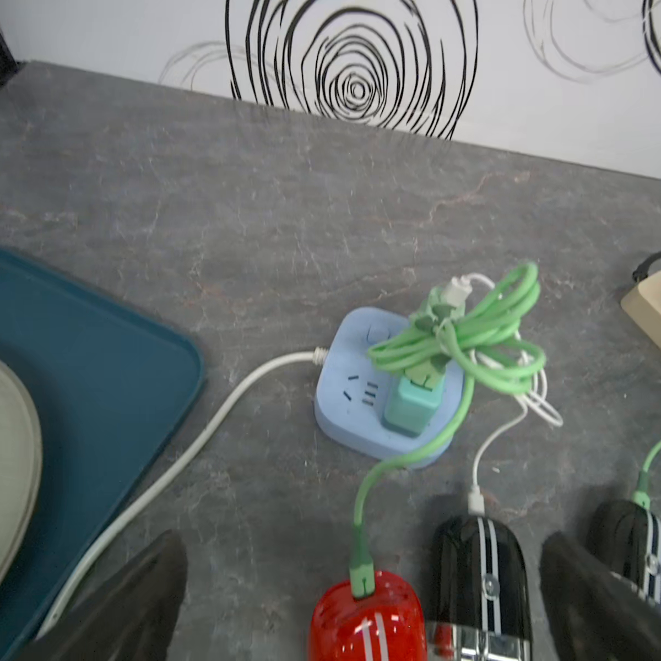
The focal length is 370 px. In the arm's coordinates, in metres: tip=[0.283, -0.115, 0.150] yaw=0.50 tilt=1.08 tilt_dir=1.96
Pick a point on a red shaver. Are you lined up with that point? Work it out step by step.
Red shaver: at (366, 621)
Going straight down, the gripper lands at: (314, 579)
Gap right in the image ≈ 0.019 m
Gap up in the image ≈ -0.017 m
Image right, in the arm's axes = (cos(yaw), sin(yaw)) = (cos(0.50), sin(0.50)) = (0.878, 0.479)
Image up, in the arm's axes = (-sin(yaw), cos(yaw)) = (-0.479, 0.878)
Move = gap right * image right + gap up * image up = 0.019 * (0.878, 0.479) + (-0.017) * (-0.479, 0.878) = (0.025, -0.006) m
New position = tip + move = (0.283, -0.115) + (0.025, -0.006) = (0.308, -0.121) m
Distance to move = sqrt(0.025^2 + (-0.006)^2) = 0.026 m
Lined up (within 0.02 m)? 0.026 >= 0.02, so no
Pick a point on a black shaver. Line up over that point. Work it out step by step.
Black shaver: at (476, 573)
Going straight down, the gripper lands at: (314, 579)
Gap right in the image ≈ 0.087 m
Gap up in the image ≈ 0.001 m
Image right, in the arm's axes = (cos(yaw), sin(yaw)) = (cos(0.50), sin(0.50)) = (0.878, 0.479)
Image up, in the arm's axes = (-sin(yaw), cos(yaw)) = (-0.479, 0.878)
Move = gap right * image right + gap up * image up = 0.087 * (0.878, 0.479) + 0.001 * (-0.479, 0.878) = (0.076, 0.043) m
New position = tip + move = (0.283, -0.115) + (0.076, 0.043) = (0.359, -0.072) m
Distance to move = sqrt(0.076^2 + 0.043^2) = 0.087 m
Lined up already (within 0.02 m)? 0.087 >= 0.02, so no
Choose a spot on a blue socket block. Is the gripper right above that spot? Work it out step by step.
Blue socket block: at (343, 366)
Going straight down, the gripper lands at: (314, 579)
Gap right in the image ≈ 0.010 m
Gap up in the image ≈ 0.116 m
Image right, in the arm's axes = (cos(yaw), sin(yaw)) = (cos(0.50), sin(0.50)) = (0.878, 0.479)
Image up, in the arm's axes = (-sin(yaw), cos(yaw)) = (-0.479, 0.878)
Move = gap right * image right + gap up * image up = 0.010 * (0.878, 0.479) + 0.116 * (-0.479, 0.878) = (-0.047, 0.107) m
New position = tip + move = (0.283, -0.115) + (-0.047, 0.107) = (0.236, -0.008) m
Distance to move = sqrt((-0.047)^2 + 0.107^2) = 0.117 m
Lined up (within 0.02 m)? 0.117 >= 0.02, so no
